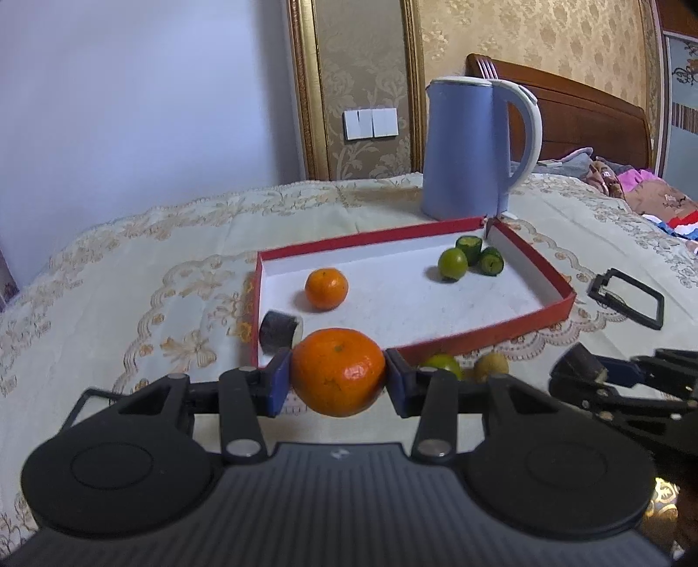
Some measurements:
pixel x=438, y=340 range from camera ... 0.241 m
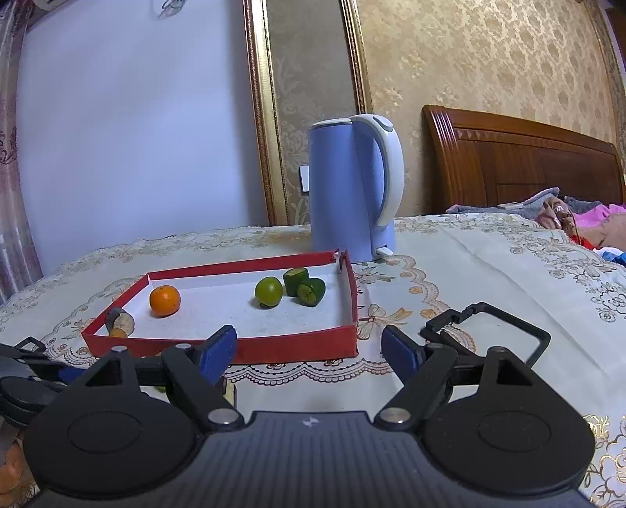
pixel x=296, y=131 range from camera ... 0.930 m
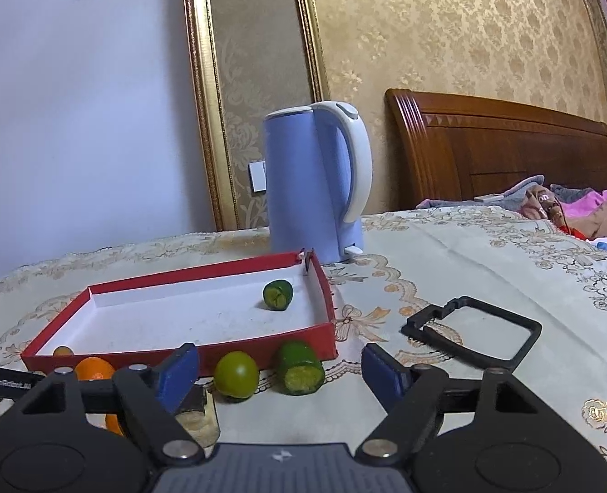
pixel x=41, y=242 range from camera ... 0.946 m
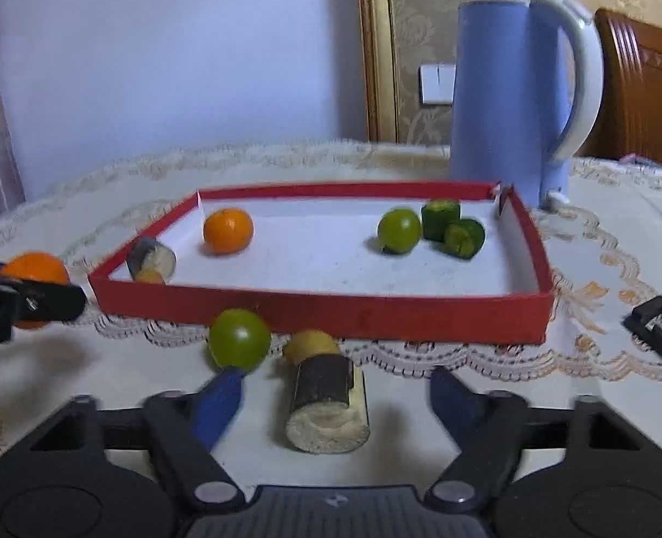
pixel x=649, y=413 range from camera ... 0.151 m
